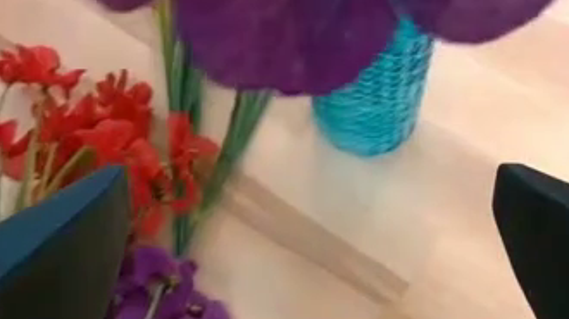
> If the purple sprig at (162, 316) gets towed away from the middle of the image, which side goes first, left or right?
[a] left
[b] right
a
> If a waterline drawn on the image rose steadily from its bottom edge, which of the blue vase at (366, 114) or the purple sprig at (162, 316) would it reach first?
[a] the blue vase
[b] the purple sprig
b
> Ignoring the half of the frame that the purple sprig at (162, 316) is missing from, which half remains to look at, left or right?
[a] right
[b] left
b
